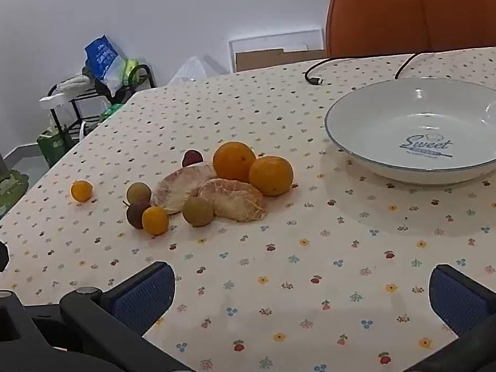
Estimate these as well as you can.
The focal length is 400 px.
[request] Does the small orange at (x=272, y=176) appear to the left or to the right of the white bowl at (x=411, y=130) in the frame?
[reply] left
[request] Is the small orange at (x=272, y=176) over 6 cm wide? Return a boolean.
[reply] false
